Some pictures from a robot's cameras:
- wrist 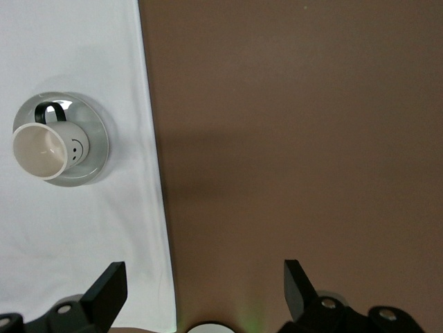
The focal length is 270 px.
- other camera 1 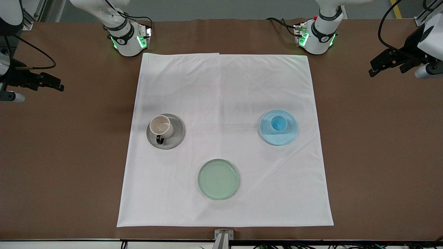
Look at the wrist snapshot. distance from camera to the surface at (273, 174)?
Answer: 528 millimetres
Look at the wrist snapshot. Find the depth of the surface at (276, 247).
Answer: 571 millimetres
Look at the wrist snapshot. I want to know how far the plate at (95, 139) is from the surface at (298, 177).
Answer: 404 millimetres
